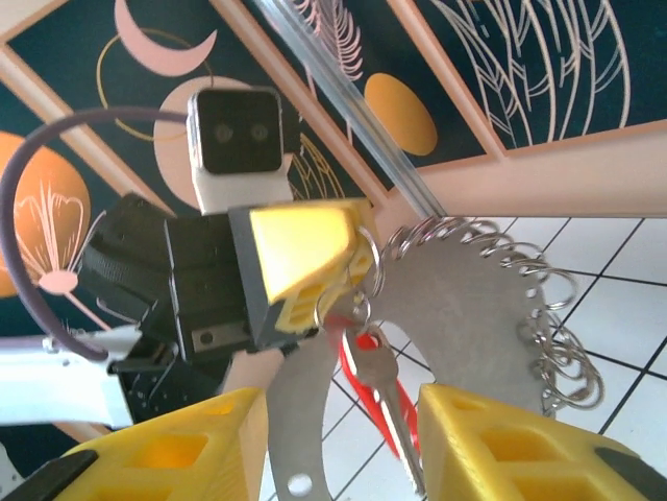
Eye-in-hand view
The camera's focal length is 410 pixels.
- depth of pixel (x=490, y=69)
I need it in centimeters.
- 53.9 centimeters
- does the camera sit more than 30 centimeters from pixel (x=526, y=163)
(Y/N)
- Y
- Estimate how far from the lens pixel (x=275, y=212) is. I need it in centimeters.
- 14.4 centimeters
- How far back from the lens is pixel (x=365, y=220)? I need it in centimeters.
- 14.2 centimeters
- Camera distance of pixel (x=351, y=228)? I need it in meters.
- 0.135 meters
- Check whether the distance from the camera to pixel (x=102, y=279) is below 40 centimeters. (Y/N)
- Y
